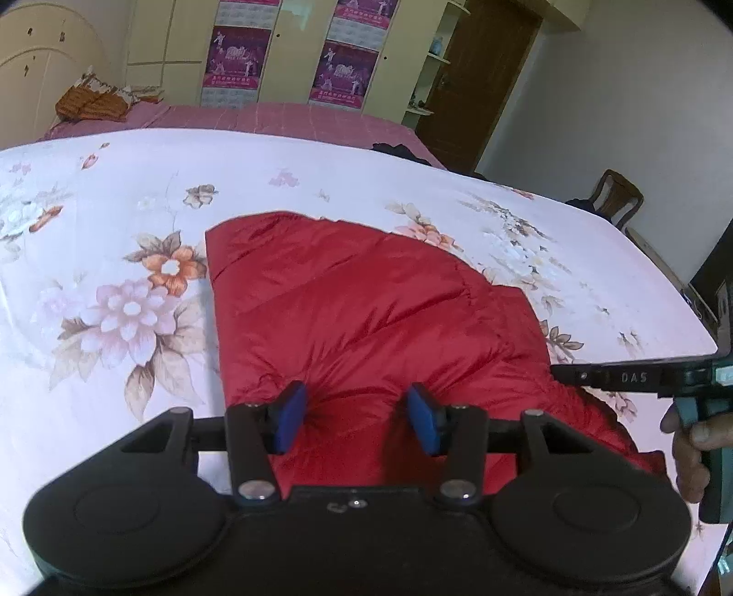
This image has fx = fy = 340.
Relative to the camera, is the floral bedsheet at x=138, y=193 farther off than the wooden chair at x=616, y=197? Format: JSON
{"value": false}
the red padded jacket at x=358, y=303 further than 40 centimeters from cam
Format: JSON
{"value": false}
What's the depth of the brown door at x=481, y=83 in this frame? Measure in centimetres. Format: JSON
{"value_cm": 248.9}
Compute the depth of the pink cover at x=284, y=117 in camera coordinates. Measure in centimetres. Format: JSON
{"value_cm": 142.7}
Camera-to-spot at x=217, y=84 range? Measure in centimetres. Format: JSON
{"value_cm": 171.5}
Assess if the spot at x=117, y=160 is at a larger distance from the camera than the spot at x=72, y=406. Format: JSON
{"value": true}
